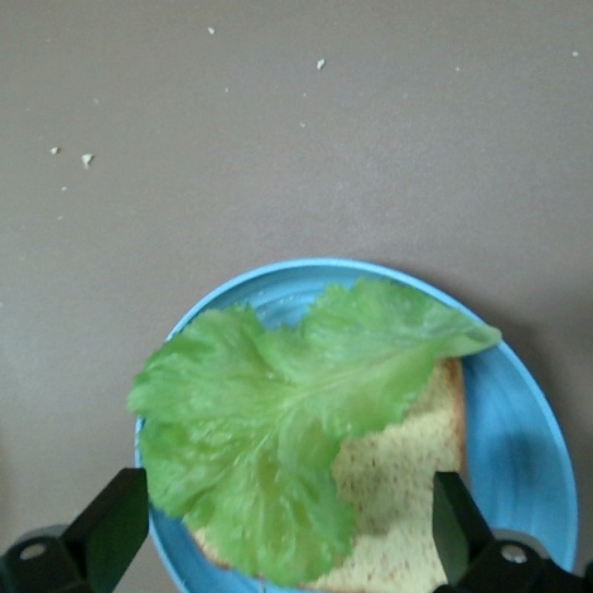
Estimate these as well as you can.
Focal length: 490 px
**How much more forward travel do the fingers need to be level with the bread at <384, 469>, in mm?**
It's 38 mm.

